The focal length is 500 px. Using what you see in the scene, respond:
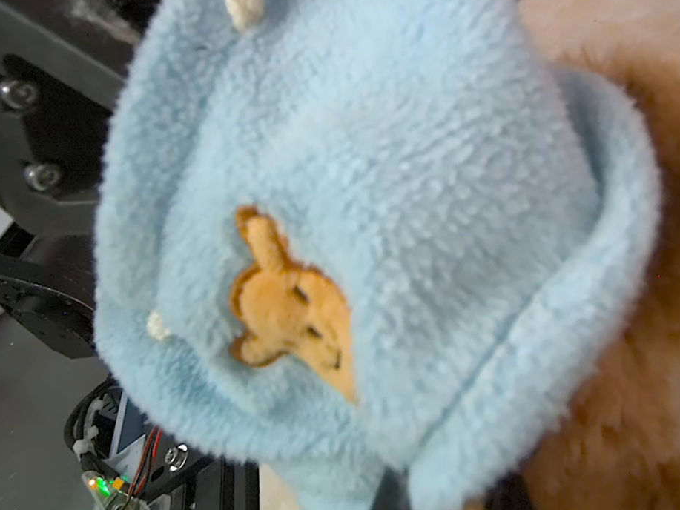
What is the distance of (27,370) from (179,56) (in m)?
0.616

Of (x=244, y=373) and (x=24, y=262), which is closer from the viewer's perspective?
(x=244, y=373)

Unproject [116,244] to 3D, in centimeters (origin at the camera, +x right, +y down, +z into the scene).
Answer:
(-3.2, -0.2, 8.5)

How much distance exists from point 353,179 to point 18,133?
99 millimetres

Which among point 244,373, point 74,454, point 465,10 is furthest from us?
point 74,454

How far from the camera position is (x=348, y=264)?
0.220 ft

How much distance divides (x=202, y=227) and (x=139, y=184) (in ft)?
0.035

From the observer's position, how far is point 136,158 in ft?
0.261

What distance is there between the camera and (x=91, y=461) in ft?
1.395

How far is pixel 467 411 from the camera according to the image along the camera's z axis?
2.57 inches

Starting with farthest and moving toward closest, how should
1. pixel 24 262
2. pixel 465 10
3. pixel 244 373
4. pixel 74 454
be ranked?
1. pixel 74 454
2. pixel 24 262
3. pixel 244 373
4. pixel 465 10

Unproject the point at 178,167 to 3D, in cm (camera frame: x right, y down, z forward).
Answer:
(-2.3, -1.3, 8.0)

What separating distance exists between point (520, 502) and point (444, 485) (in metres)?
0.014

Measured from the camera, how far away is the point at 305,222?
0.071m

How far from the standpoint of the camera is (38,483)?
0.478 meters

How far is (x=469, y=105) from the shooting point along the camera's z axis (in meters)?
0.060

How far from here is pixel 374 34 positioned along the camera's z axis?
0.066m

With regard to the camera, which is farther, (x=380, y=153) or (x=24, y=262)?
(x=24, y=262)

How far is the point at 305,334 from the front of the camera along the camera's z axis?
0.079 metres

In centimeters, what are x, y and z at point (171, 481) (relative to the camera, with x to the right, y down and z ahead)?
(-9.9, 12.8, 37.3)

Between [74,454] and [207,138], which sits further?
[74,454]
